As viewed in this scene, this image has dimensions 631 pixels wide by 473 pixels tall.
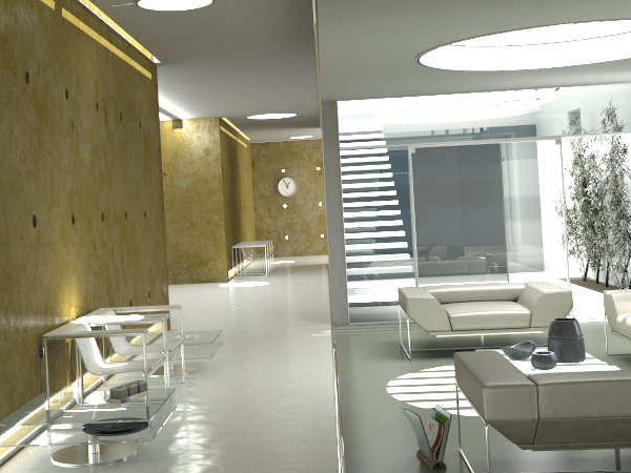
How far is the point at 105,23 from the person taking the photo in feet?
28.5

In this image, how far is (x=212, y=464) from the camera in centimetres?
541

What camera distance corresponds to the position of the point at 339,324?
37.3 ft

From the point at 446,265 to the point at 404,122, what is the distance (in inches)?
70.1

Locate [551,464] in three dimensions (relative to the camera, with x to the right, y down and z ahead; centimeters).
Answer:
(126, 122, 520)

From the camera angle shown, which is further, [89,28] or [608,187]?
[608,187]

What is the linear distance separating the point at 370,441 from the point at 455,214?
19.1ft

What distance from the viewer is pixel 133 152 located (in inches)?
386

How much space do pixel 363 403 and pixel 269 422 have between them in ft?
2.69

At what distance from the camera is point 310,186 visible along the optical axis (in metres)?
26.4

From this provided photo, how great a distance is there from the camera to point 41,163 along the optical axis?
6.53 metres

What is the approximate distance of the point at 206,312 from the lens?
43.5 feet

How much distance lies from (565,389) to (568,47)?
18.5 ft

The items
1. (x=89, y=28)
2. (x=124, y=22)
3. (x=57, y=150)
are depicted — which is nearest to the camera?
(x=57, y=150)

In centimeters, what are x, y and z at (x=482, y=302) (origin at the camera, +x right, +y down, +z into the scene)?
(161, 63, 923)

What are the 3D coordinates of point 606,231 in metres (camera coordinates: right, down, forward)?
(3.82, -0.07, 12.65)

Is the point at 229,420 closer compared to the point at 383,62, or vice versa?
the point at 229,420

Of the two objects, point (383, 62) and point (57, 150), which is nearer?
point (57, 150)

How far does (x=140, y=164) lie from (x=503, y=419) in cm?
656

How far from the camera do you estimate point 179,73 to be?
12.2 meters

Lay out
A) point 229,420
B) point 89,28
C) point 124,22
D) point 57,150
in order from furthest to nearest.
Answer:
point 124,22, point 89,28, point 57,150, point 229,420

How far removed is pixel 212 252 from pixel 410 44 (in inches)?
454

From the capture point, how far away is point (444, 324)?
8.59 meters
